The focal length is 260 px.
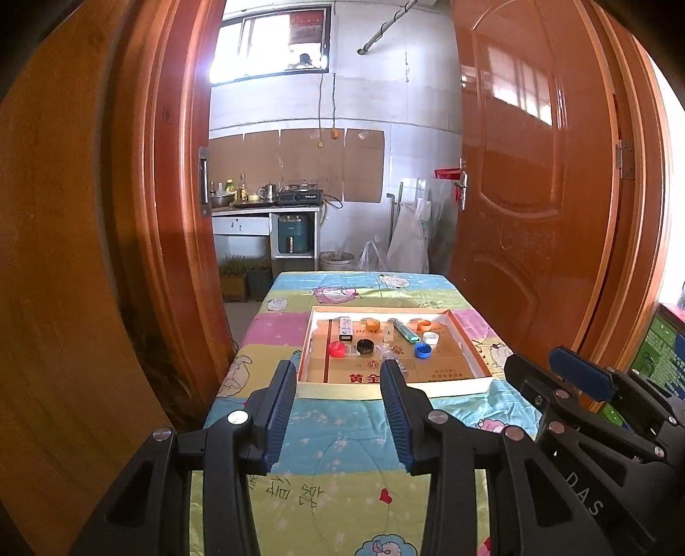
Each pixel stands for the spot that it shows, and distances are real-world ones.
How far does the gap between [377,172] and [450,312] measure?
1895 mm

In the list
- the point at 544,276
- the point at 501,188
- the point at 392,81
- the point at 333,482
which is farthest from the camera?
the point at 392,81

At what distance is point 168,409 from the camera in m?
0.246

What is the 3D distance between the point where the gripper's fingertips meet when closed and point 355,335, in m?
0.372

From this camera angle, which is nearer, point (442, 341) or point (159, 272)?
point (159, 272)

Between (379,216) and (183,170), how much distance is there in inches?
82.10

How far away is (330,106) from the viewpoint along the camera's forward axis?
180.0 cm

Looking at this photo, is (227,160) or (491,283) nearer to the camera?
(491,283)

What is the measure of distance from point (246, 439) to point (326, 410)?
289 millimetres

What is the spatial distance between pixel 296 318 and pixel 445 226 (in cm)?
151.5

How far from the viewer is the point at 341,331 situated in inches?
19.12

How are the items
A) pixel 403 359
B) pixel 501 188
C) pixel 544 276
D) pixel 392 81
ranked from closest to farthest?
pixel 403 359, pixel 544 276, pixel 501 188, pixel 392 81

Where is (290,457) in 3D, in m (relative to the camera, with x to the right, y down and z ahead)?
(-0.059, 0.187, 0.266)

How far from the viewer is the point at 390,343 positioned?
47.1 centimetres

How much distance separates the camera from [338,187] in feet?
6.917

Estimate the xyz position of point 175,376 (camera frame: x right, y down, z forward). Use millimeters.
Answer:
(-214, 101, 283)

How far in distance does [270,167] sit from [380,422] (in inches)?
88.07

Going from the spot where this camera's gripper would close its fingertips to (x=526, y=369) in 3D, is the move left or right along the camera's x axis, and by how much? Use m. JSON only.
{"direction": "right", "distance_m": 0.099}

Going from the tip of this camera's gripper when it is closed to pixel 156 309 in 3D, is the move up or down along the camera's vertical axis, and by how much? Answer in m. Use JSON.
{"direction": "up", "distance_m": 0.023}

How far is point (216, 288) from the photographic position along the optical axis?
37.3 cm

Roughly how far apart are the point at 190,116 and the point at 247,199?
2.048 m

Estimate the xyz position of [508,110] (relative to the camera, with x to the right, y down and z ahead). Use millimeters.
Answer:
(597, -670, 602)

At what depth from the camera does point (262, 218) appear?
1.716 meters

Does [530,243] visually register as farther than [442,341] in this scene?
Yes

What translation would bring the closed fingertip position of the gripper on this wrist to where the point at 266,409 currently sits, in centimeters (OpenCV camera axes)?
(-2.5, 0.3, -4.7)

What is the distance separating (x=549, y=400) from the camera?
82 millimetres

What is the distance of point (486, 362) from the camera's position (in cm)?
42.5
